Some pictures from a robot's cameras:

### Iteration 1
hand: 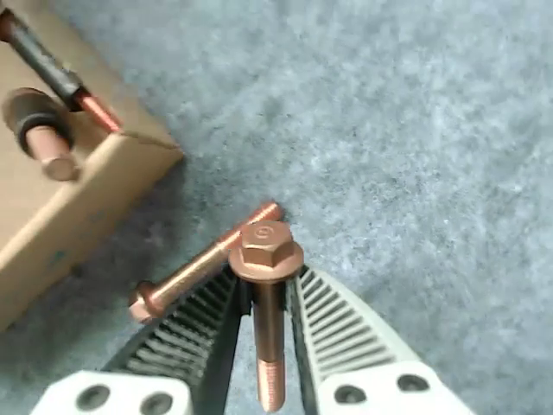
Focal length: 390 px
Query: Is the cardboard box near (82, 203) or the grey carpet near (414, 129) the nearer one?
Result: That would be the cardboard box.
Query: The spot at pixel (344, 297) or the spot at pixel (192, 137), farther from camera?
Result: The spot at pixel (192, 137) is the more distant one.
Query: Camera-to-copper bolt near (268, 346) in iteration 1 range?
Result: Depth: 12.8 centimeters.

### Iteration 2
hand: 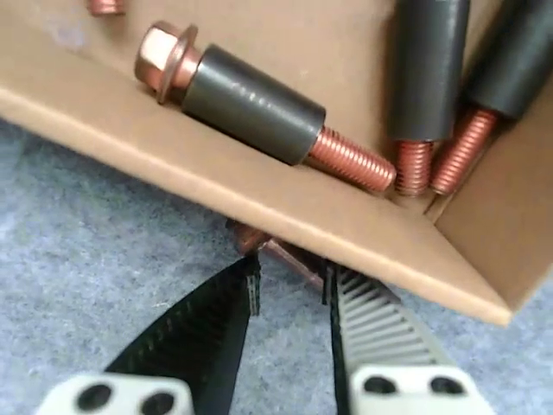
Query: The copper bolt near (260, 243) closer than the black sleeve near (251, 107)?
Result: Nope.

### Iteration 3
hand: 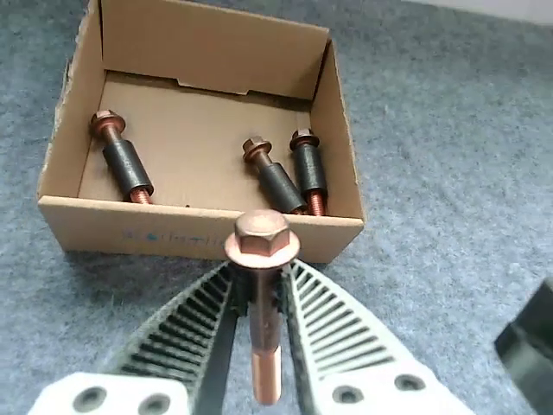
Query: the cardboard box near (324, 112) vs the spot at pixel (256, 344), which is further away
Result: That would be the cardboard box near (324, 112).
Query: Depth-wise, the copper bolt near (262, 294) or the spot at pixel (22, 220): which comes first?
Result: The copper bolt near (262, 294) sits closer.
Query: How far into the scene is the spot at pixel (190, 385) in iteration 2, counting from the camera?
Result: I'd estimate 7.6 centimeters.
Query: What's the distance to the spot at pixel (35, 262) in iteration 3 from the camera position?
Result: Maybe 20.0 centimeters.
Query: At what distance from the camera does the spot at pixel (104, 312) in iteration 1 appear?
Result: Estimated at 17.5 centimeters.
